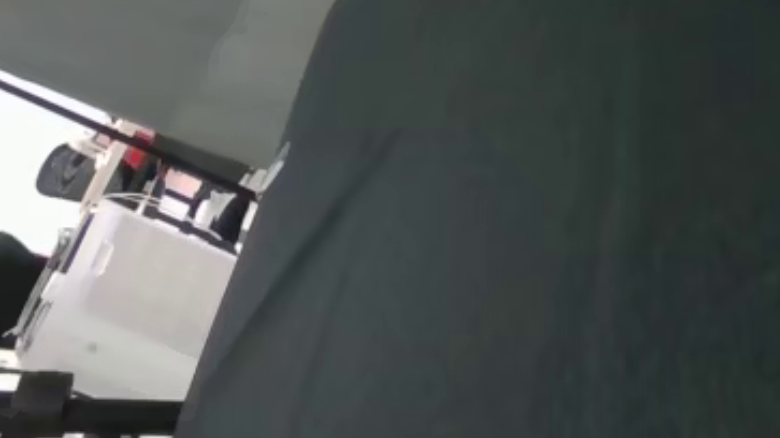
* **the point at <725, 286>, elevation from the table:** 0.0 inches
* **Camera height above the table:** 4.4 inches
